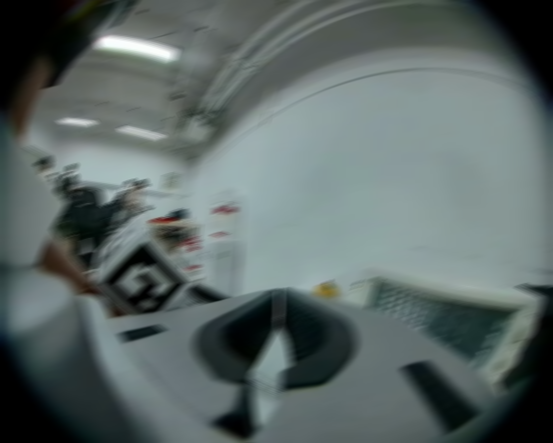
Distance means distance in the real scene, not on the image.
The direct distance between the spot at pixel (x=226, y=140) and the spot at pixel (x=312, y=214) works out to 208 centimetres.
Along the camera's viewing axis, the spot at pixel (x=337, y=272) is 60 centimetres out.
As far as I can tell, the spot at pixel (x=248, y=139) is 138 centimetres from the camera.
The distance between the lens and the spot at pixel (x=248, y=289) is 107 centimetres.
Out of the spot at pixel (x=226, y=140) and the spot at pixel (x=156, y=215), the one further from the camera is the spot at pixel (x=156, y=215).
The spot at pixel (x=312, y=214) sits 74 centimetres from the camera.
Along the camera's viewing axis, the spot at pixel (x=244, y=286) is 112 centimetres out.
